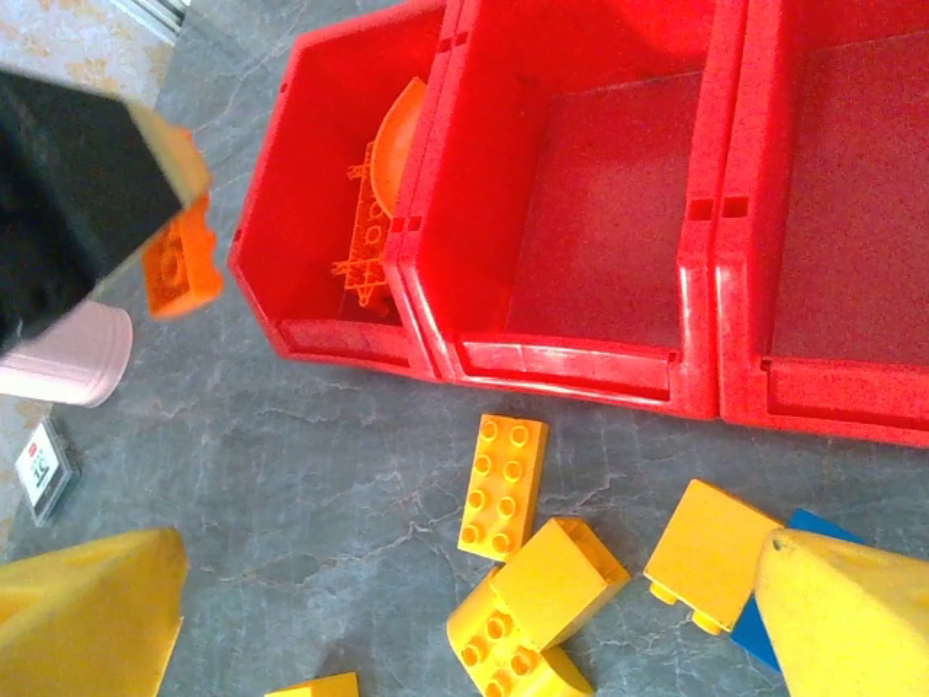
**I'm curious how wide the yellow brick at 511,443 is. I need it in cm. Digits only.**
3.3

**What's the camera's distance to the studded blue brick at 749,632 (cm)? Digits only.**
17.7

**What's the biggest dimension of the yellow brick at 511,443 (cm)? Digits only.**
6.2

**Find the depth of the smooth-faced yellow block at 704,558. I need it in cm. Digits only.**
18.9

